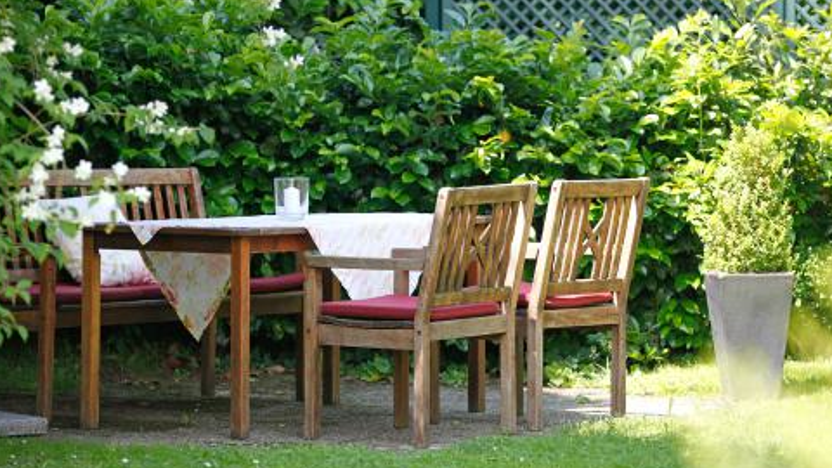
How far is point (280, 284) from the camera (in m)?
12.064
